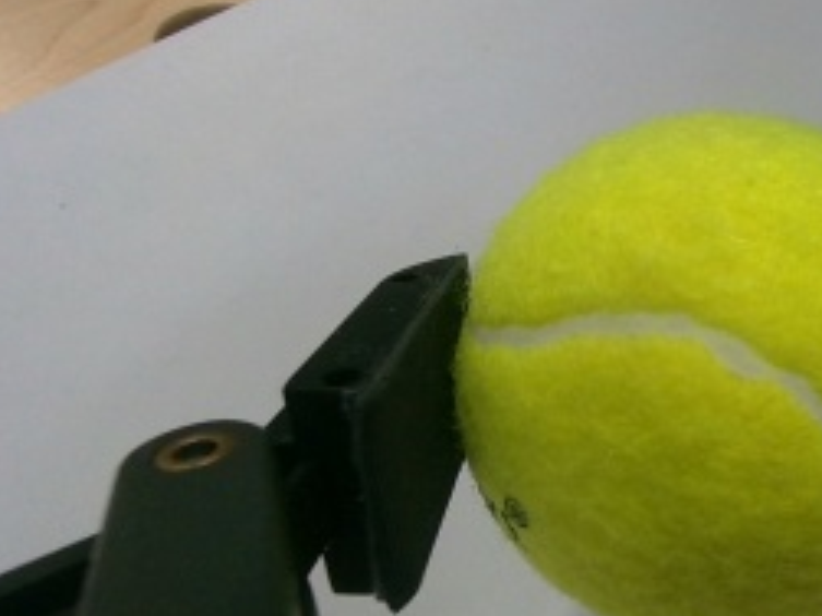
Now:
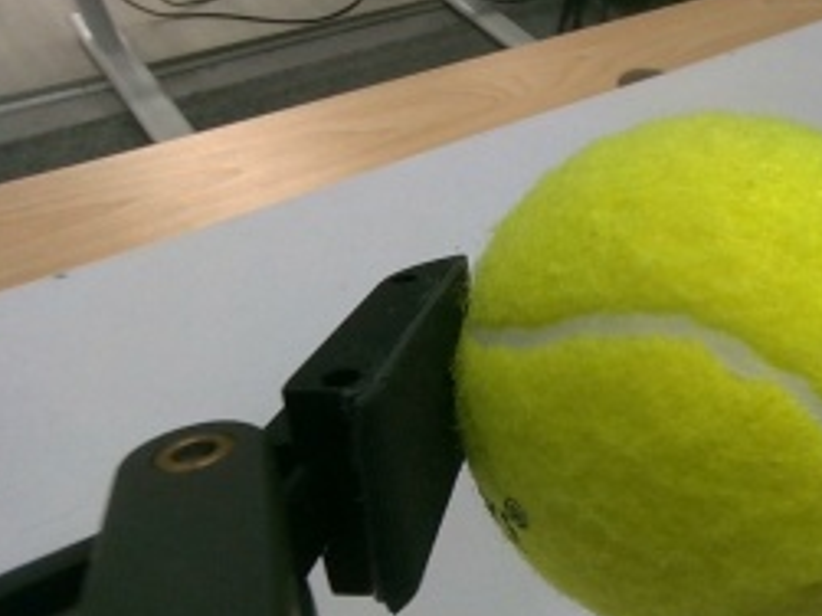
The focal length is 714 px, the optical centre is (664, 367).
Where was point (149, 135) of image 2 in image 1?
out of view
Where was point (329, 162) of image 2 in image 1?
out of view
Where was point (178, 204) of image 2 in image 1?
out of view
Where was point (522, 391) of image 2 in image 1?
moved
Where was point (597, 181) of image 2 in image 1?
moved
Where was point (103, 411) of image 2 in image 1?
out of view
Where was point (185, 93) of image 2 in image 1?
out of view
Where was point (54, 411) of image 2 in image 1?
out of view
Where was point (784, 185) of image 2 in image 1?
moved
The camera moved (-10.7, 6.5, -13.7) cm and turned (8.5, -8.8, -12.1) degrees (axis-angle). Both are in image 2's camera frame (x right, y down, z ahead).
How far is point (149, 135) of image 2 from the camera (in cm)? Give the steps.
Match in image 1: out of view, so can't triangulate
Depth: about 135.1 cm
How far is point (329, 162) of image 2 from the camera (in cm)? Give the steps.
Match in image 1: out of view, so can't triangulate
Depth: about 39.2 cm
